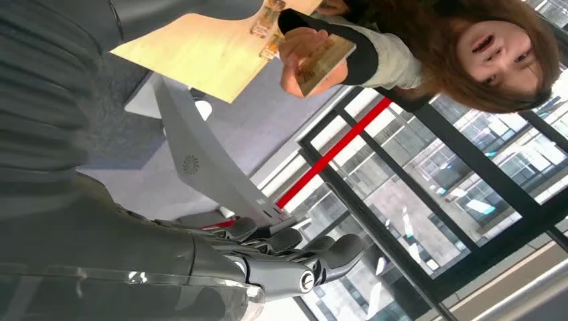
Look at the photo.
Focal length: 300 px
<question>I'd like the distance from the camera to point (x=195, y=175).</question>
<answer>Looks like 5.3 ft.</answer>
